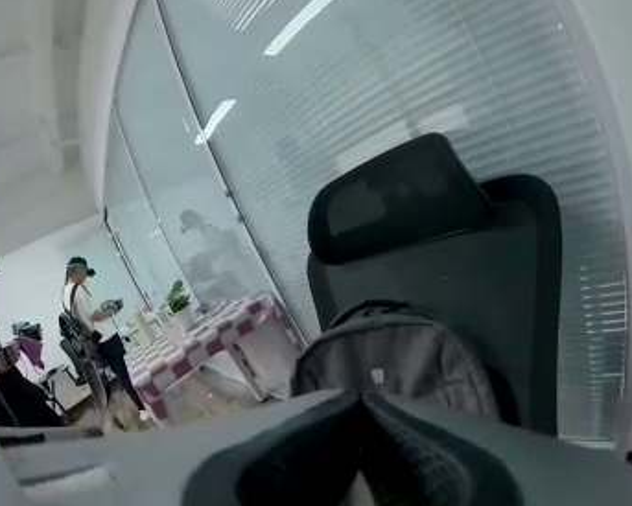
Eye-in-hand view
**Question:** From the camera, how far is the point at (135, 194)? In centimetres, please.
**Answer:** 213.7 cm

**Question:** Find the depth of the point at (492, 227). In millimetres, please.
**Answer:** 373 mm

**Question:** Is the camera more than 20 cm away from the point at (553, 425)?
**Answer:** yep

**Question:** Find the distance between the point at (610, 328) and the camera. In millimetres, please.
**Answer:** 377 mm

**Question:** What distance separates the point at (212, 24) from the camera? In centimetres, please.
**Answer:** 79.0 cm

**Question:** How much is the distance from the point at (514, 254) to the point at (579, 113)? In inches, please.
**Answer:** 10.9 in

